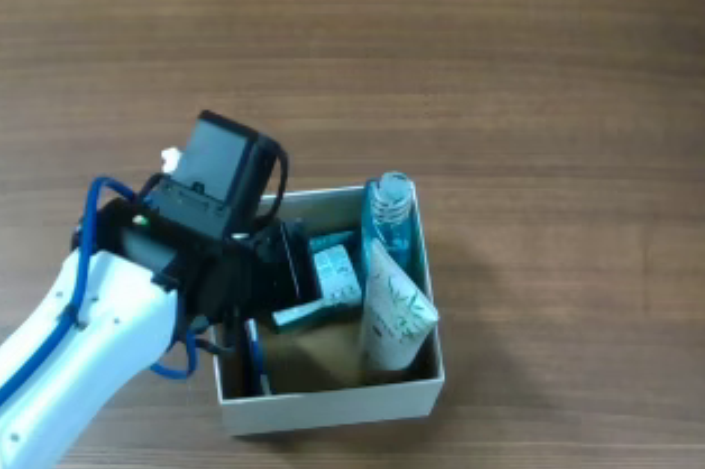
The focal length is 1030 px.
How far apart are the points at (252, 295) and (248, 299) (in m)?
0.005
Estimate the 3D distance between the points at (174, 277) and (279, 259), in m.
0.197
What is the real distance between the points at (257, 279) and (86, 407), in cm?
23.9
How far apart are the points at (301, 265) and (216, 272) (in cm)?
17.4
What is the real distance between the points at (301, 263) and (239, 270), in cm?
7.9
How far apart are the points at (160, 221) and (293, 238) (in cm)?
19.5
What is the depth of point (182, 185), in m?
0.632
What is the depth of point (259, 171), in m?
0.654
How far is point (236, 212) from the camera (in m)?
0.654
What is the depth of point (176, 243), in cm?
57.9
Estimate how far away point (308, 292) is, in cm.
76.2
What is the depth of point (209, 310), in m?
0.620
